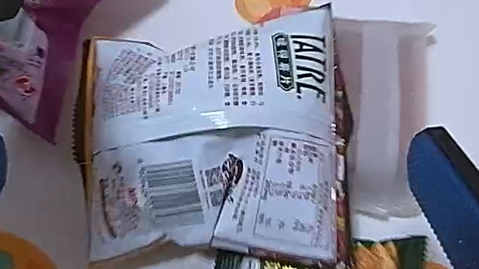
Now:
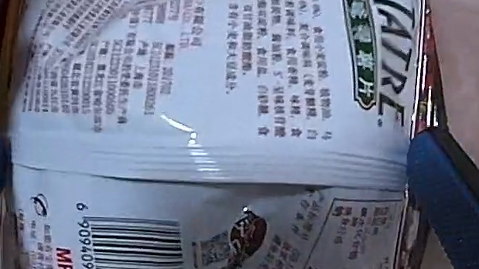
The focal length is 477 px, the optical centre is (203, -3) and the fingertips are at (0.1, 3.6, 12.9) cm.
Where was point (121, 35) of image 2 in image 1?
[153, 71]
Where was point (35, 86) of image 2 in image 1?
[110, 105]
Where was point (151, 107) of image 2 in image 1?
[171, 100]
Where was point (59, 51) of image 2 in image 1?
[121, 85]
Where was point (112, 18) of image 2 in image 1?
[148, 65]
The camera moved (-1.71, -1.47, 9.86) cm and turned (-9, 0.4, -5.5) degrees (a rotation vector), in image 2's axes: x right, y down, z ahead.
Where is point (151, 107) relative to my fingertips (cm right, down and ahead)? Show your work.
In image 1: (171, 100)
Lens distortion: small
Without the rotation = (171, 100) rotated by (9, -0.4, 5.5) degrees = (162, 20)
Shift in y = 20 - 107 = -87 px
Pixels from centre = 20 - (-3) = 23 px
Depth = (focal length * move down - pixels from centre * move ahead) / shift = (477 * (-1.47) - 23 * 9.86) / (-87) = (-701.19 - 226.78) / (-87) = -927.97 / (-87) = 10.7 cm
Right of the camera = (x - centre x) * depth / focal length = (151 - 203) * 10.7 / 477 = -1.2 cm
Down from the camera = (y - centre y) * depth / focal length = (107 - (-3)) * 10.7 / 477 = 2.5 cm
Offset = (right, down, depth) - fingertips = (-1.2, 2.5, 10.7) - (0.1, 3.6, 12.9) = (-1.3, -1.1, -2.2) cm
If I closed now, would that point be between the fingertips? maybe
